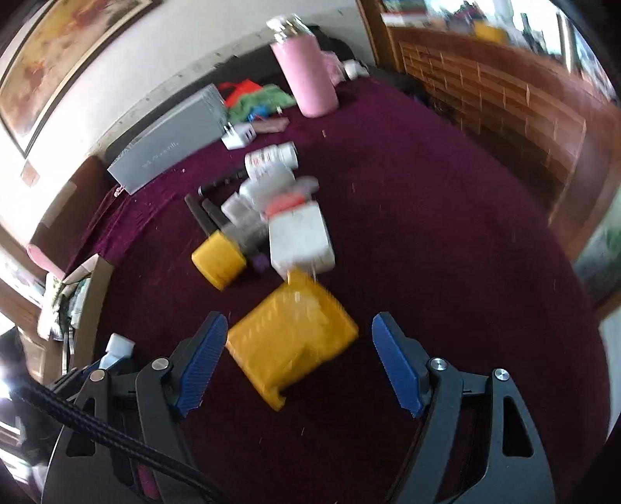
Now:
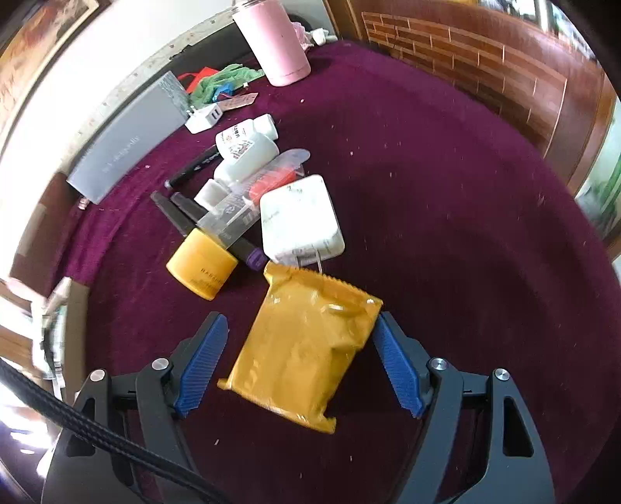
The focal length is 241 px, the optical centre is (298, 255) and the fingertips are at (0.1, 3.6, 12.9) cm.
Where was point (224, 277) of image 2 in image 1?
[236, 275]
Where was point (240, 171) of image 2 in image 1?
[260, 191]
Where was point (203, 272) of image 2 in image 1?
[220, 268]
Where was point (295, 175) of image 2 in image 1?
[303, 201]
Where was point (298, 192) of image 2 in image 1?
[299, 217]
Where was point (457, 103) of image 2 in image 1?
[462, 153]
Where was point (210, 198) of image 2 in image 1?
[233, 210]
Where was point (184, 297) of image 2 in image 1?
[201, 287]
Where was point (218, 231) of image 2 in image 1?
[237, 239]
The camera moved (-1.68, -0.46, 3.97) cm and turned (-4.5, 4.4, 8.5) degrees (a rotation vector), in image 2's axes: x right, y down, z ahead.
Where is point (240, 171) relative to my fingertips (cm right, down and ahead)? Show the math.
In image 1: (260, 191)
Lens distortion: too large to triangulate
Estimated depth ≈ 17.3 cm
Right of the camera ≈ -4.4 cm
Down from the camera ≈ -6.5 cm
Offset = (right, down, depth) − fingertips = (-4.4, -6.5, 17.3) − (0.1, 3.6, 12.9) = (-4.5, -10.1, 4.4) cm
Between the fingers? no
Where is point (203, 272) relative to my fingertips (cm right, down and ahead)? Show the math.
In image 1: (220, 268)
Lens distortion: too large to triangulate
Estimated depth ≈ 13.5 cm
Right of the camera ≈ -5.6 cm
Down from the camera ≈ 1.0 cm
Offset = (right, down, depth) − fingertips = (-5.6, 1.0, 13.5) − (0.1, 3.6, 12.9) = (-5.7, -2.6, 0.6) cm
Between the fingers? no
